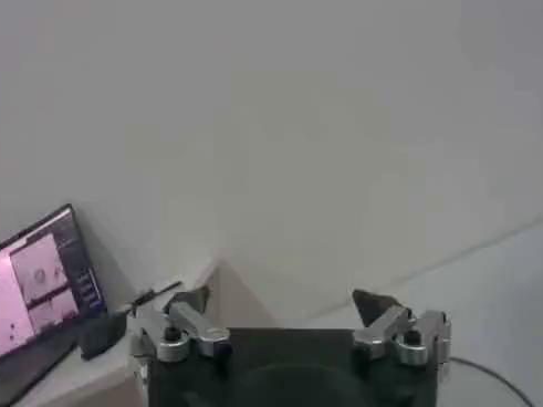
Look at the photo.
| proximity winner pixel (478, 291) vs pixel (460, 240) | Pixel (478, 291) |
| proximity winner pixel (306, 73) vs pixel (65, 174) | Pixel (306, 73) |
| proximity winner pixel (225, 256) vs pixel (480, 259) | Pixel (480, 259) |
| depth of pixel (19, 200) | 785mm |
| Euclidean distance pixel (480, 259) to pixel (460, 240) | 49mm |
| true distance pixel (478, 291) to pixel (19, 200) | 906mm |
